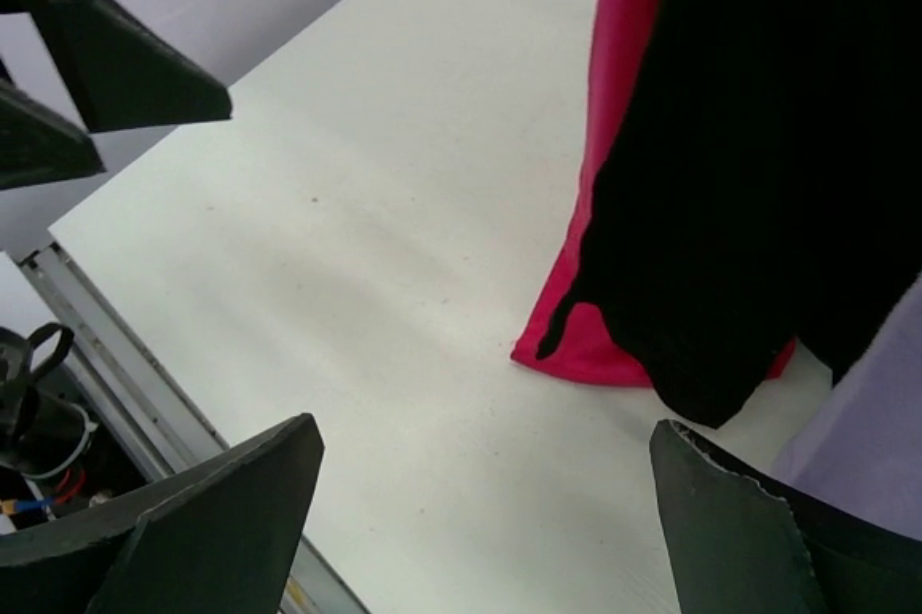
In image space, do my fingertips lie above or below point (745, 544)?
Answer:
Above.
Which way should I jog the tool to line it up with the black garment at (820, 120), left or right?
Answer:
Right.
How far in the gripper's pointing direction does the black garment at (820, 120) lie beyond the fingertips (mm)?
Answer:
133 mm.
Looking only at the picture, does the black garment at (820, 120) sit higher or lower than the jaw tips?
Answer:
Higher.
